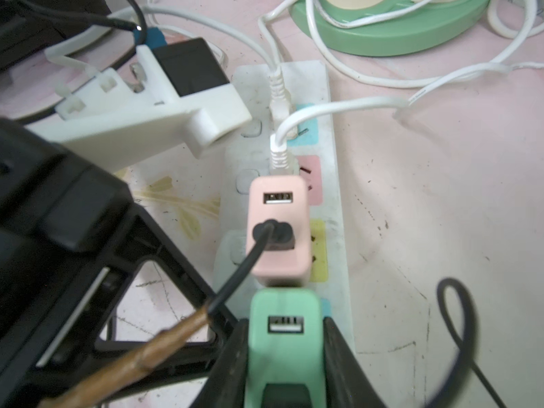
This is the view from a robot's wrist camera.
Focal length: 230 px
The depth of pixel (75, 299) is 75 mm.
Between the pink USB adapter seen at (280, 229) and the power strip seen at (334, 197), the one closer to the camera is the pink USB adapter.
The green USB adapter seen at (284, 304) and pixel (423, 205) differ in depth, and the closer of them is the green USB adapter seen at (284, 304).
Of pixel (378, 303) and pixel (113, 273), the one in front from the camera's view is pixel (113, 273).
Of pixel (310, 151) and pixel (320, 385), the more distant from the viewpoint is pixel (310, 151).
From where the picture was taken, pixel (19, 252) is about 61 mm away.
